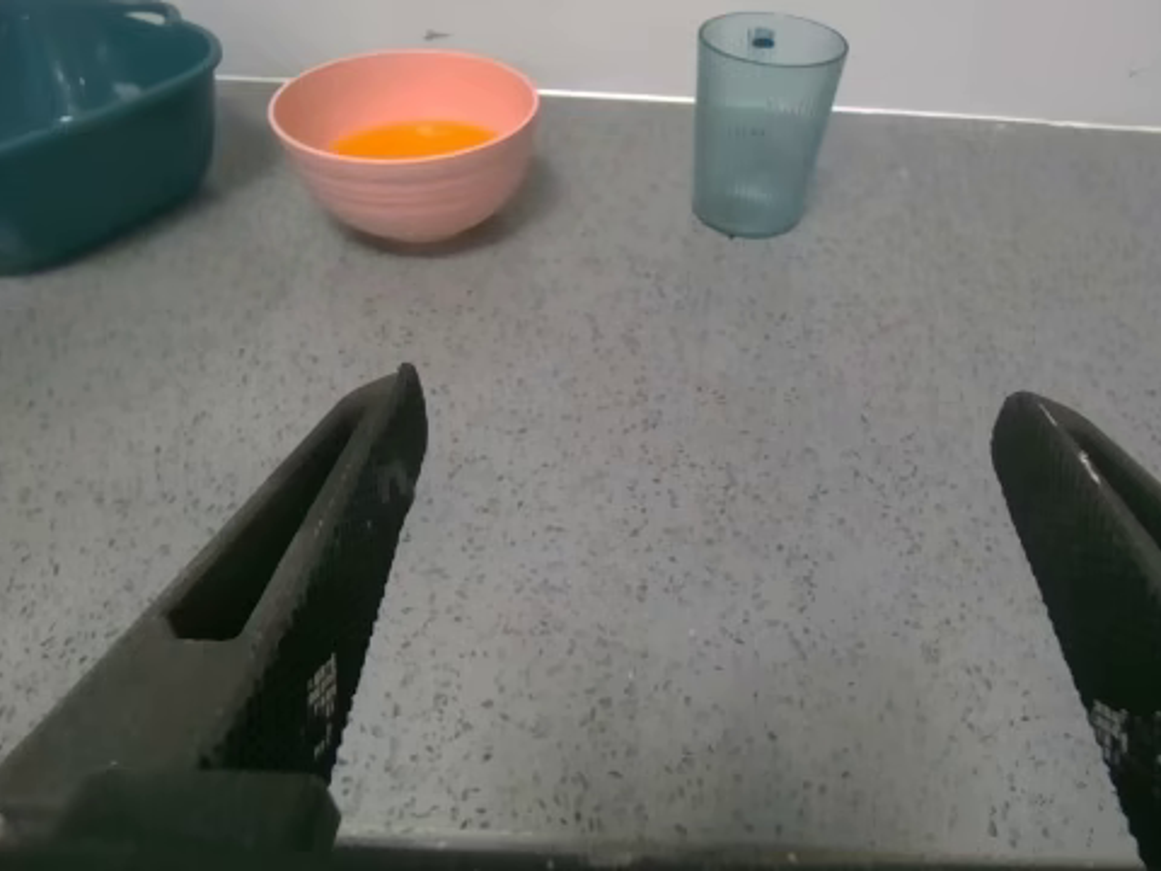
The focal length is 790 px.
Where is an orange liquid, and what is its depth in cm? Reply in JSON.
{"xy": [402, 141], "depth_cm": 50.2}
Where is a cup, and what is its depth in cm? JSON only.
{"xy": [748, 76], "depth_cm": 41.6}
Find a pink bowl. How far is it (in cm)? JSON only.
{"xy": [409, 202], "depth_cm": 41.4}
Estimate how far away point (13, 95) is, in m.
0.52
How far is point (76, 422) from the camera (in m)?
0.36
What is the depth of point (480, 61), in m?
0.48
